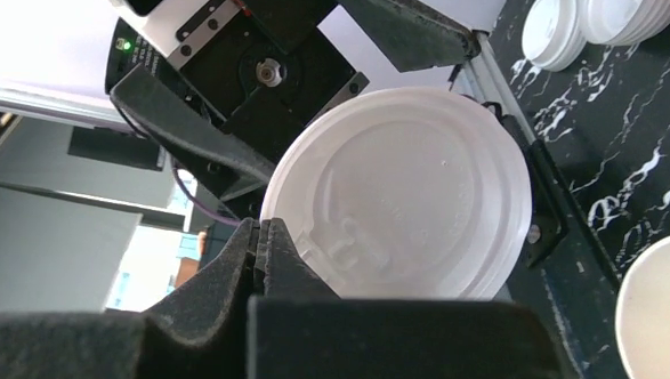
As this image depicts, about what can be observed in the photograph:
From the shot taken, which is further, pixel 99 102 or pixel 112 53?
pixel 99 102

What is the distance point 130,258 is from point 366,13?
313.2 centimetres

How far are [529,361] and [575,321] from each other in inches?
19.45

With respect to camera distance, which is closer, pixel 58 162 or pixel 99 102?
pixel 99 102

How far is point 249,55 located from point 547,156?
0.398m

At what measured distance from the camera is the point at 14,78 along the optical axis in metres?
0.822

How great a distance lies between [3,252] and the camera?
2.850m

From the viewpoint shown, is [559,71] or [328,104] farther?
[559,71]

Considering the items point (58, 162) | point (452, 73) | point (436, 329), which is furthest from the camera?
point (58, 162)

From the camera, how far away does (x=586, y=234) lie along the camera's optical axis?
479mm

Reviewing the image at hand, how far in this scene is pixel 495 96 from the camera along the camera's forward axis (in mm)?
696

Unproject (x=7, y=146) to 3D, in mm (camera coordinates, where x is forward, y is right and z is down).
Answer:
(3351, -2380, -308)

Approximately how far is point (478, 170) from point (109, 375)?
0.499 feet

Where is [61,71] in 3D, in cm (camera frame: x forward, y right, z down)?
(81.4, -48.0, -20.7)

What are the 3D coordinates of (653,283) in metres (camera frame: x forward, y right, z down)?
(0.255, 0.153, 0.045)

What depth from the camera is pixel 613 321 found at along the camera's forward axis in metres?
0.430

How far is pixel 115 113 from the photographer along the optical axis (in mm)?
862

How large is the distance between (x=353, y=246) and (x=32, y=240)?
11.101 feet

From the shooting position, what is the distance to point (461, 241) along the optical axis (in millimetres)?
176

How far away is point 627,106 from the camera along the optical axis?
45.1cm

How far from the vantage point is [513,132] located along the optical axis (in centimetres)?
62.4

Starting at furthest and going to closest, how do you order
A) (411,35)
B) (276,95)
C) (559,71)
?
1. (559,71)
2. (276,95)
3. (411,35)

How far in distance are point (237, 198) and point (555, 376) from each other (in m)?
0.227
